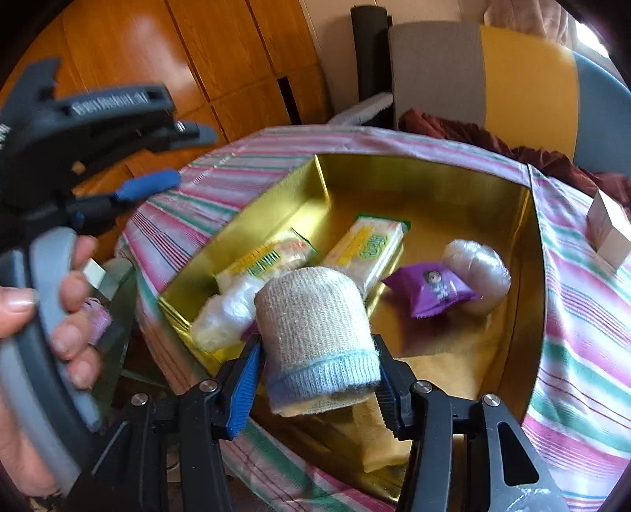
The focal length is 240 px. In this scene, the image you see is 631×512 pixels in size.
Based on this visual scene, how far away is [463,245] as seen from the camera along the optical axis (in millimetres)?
163

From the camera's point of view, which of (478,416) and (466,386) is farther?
(466,386)

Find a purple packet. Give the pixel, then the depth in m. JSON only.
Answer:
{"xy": [430, 290], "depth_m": 0.144}

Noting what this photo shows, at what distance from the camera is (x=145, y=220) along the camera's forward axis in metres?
0.48

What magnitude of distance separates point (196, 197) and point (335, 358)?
483 millimetres

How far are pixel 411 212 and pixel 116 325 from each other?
450mm

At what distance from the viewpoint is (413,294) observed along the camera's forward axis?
149 millimetres

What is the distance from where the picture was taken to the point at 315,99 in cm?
104.7

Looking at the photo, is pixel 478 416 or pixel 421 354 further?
pixel 421 354

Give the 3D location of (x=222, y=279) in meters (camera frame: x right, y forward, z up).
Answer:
(-0.088, 0.222, -0.004)

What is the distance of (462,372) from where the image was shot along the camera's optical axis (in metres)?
0.14

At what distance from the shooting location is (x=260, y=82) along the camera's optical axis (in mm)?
778

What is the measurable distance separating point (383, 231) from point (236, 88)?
0.94 meters

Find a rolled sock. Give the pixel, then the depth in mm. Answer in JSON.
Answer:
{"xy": [316, 335], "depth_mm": 98}

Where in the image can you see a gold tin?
(536, 252)

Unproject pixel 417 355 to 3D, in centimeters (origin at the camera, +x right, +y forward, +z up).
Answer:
(7.3, 15.5, -5.7)

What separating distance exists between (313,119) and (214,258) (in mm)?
1188

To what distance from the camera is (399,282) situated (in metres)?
0.17

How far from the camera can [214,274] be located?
0.775 ft

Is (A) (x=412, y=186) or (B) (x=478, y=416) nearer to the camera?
(B) (x=478, y=416)
